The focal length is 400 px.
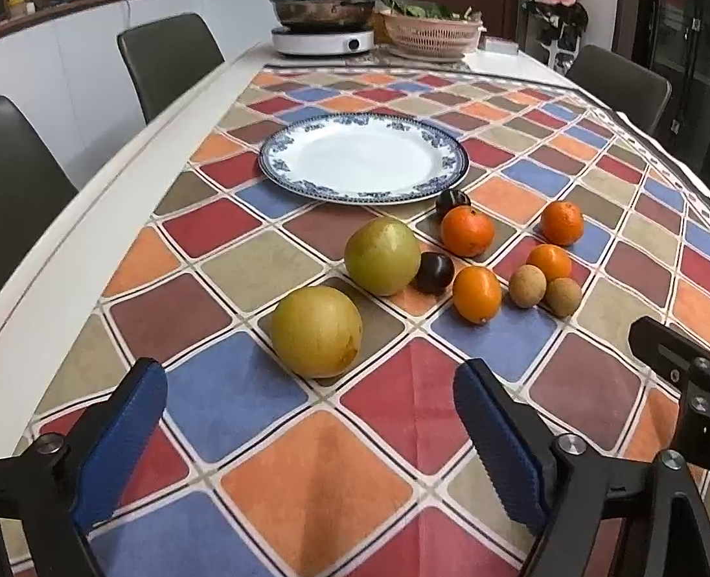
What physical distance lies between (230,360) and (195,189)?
0.21m

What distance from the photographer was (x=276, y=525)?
15.7cm

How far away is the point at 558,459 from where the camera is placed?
0.07 m

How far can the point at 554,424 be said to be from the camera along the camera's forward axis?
19.6cm

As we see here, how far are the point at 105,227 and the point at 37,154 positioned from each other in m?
0.52

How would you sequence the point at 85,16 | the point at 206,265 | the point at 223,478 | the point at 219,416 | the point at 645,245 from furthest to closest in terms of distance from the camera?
the point at 85,16 → the point at 645,245 → the point at 206,265 → the point at 219,416 → the point at 223,478

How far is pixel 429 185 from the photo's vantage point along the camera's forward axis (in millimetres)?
350

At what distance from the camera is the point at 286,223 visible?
1.056 feet

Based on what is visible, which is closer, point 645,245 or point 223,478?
point 223,478

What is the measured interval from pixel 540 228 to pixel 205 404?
0.30 m

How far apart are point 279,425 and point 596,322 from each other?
0.734 feet

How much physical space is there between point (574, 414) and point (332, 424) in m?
0.14

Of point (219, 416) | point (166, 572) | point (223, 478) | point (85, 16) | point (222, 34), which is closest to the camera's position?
point (166, 572)

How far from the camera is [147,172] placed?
0.39m

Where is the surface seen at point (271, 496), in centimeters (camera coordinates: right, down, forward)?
(-3.7, 9.9, 16.7)

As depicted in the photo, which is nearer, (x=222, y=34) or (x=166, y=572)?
(x=166, y=572)

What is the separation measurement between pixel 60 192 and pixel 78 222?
462 millimetres

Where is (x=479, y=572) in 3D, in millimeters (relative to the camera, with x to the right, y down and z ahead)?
(60, 129, 141)

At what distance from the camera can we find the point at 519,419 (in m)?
0.09

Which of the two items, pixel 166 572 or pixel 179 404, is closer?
pixel 166 572

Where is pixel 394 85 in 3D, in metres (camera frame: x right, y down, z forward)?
(0.075, -0.346, 0.624)

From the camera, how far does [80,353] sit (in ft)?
0.70

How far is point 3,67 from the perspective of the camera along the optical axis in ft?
1.74
